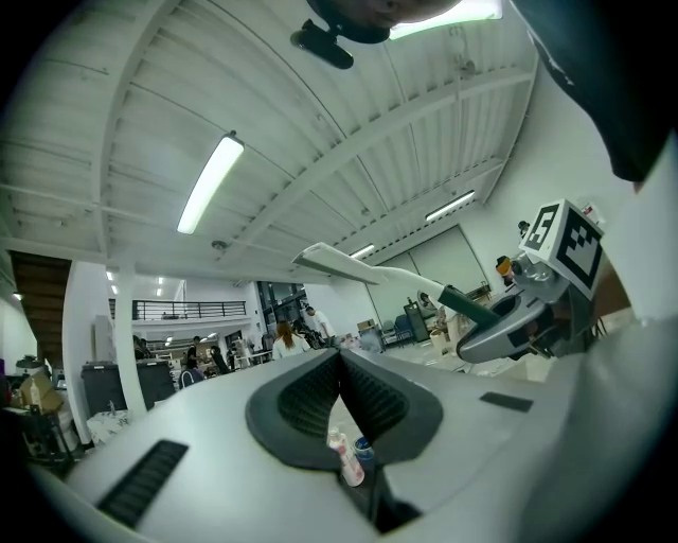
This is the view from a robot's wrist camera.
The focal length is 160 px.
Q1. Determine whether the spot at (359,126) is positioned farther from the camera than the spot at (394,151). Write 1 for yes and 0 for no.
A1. 0

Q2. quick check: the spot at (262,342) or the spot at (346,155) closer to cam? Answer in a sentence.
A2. Of the spot at (262,342) and the spot at (346,155), the shallower in depth is the spot at (346,155).

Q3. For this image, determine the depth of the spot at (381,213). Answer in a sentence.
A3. The camera is separated from the spot at (381,213) by 3.03 m.

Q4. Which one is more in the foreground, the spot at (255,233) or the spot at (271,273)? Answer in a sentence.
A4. Between the spot at (255,233) and the spot at (271,273), the one more in the foreground is the spot at (255,233).

